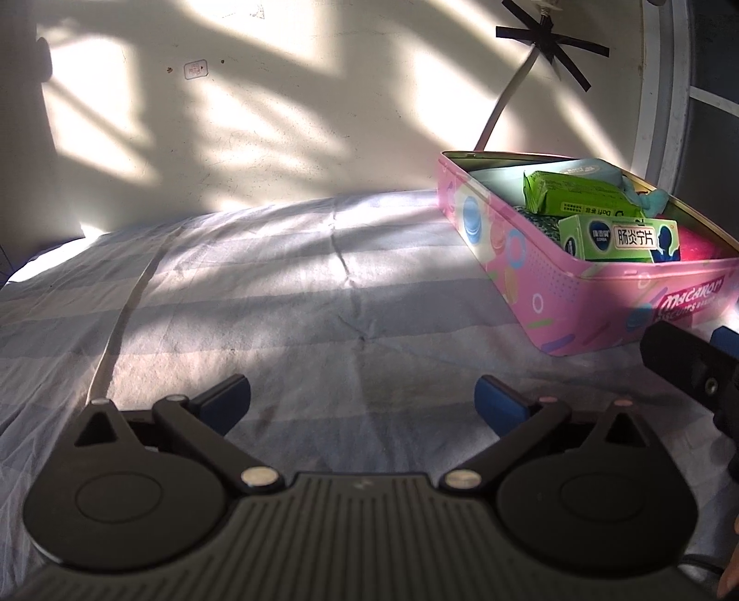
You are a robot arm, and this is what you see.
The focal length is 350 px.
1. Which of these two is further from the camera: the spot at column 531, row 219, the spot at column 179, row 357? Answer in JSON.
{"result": "spot at column 531, row 219"}
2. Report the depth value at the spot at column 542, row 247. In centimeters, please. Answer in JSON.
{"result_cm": 19.2}
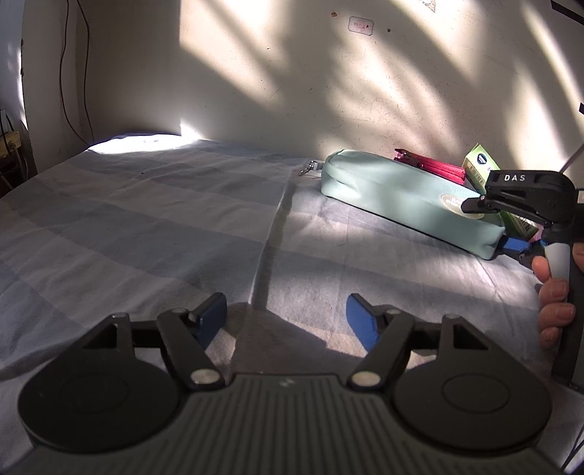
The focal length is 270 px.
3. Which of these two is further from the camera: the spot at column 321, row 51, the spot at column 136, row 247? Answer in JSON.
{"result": "spot at column 321, row 51"}
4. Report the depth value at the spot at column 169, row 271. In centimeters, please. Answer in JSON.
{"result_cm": 17.7}
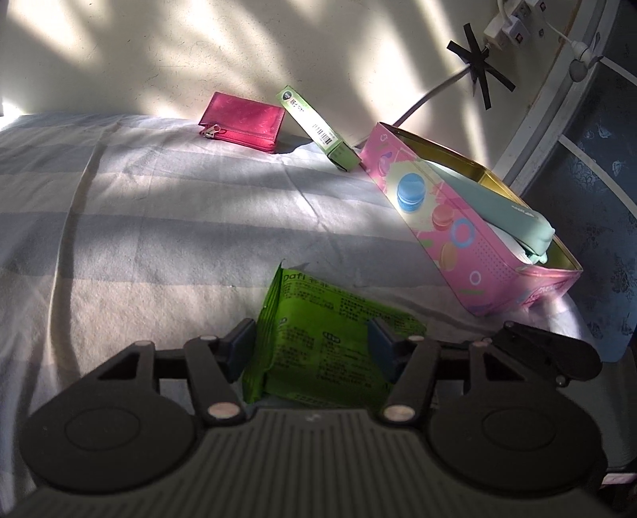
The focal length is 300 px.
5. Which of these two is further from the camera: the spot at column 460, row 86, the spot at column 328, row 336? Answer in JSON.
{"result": "spot at column 460, row 86"}
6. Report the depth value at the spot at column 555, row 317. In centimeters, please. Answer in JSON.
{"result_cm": 31.4}
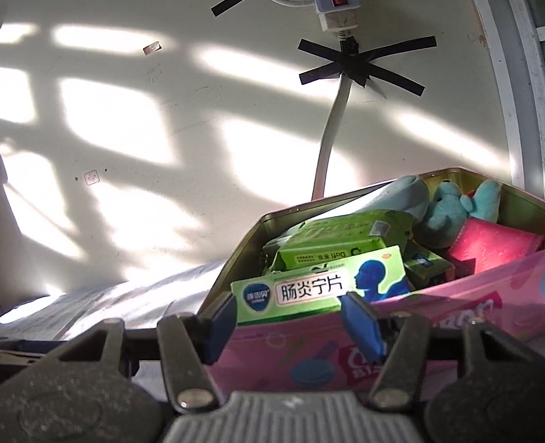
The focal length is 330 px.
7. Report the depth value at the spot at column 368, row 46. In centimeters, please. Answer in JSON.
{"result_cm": 44.7}
